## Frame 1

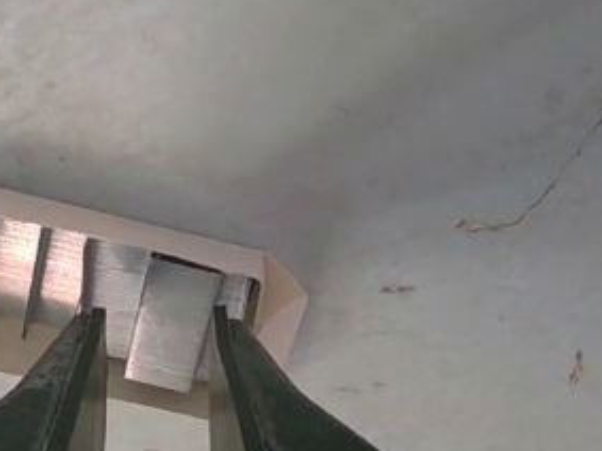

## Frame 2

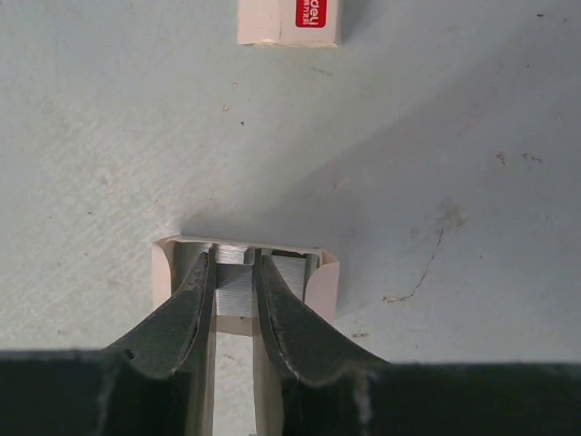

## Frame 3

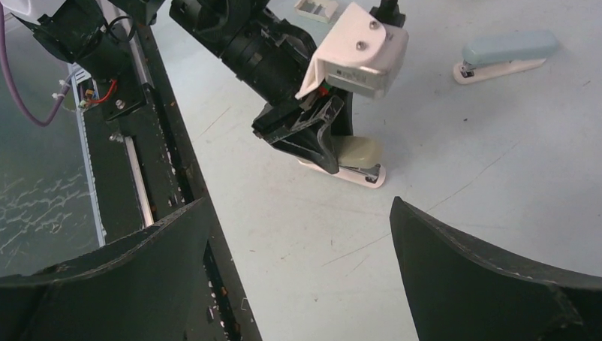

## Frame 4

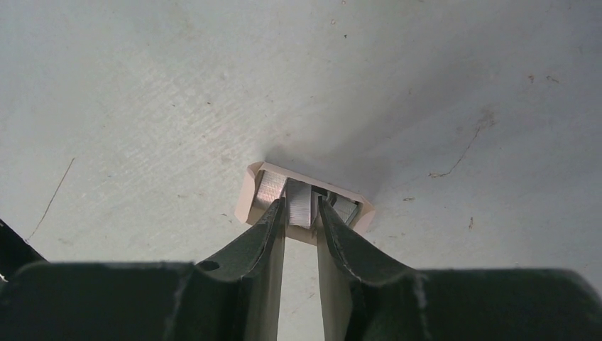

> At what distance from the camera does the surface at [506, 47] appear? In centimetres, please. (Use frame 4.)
12.8 cm
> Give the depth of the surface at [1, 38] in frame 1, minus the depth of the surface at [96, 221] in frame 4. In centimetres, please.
-3.7 cm
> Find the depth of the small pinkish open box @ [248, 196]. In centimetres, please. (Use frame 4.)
15.3 cm
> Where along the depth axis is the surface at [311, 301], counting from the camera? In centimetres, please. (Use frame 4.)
19.4 cm
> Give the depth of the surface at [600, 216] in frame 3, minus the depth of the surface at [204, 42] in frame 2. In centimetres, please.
16.9 cm
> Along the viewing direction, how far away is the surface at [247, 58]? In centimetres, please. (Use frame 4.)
13.8 cm
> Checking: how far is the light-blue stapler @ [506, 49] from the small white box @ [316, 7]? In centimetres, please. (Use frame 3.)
28.1 cm
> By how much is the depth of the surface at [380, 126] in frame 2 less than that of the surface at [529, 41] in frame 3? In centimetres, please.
20.7 cm
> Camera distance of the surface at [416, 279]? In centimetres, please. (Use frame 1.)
16.9 cm
